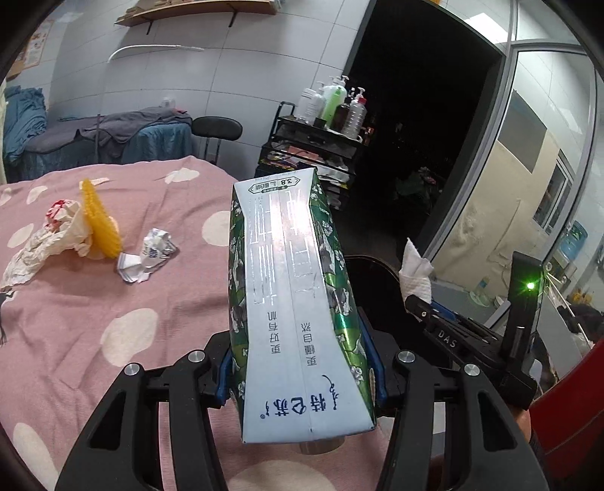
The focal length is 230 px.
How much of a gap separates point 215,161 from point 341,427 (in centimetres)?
142.1

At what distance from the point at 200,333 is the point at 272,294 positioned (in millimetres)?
112

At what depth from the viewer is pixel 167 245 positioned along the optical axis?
0.242 metres

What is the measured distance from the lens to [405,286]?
0.243 meters

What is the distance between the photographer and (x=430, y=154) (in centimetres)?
252.2

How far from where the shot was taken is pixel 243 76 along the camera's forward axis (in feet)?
3.337

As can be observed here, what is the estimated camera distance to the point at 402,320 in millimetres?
413

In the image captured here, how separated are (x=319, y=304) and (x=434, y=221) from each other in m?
1.717

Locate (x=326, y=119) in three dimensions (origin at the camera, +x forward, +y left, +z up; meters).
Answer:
(0.846, -0.098, 0.555)

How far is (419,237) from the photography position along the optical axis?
1.644 meters

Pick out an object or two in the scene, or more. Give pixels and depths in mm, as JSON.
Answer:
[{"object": "milk carton", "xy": [291, 287], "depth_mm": 89}]

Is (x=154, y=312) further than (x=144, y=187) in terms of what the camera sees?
No

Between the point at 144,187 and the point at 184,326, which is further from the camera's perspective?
the point at 144,187

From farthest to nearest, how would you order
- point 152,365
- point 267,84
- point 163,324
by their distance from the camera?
point 267,84, point 163,324, point 152,365

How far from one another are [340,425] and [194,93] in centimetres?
159.9

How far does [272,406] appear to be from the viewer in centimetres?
6.7

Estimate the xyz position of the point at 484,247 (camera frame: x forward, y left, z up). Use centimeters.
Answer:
(148.1, -149.2, 5.1)

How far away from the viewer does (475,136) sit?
3.570ft
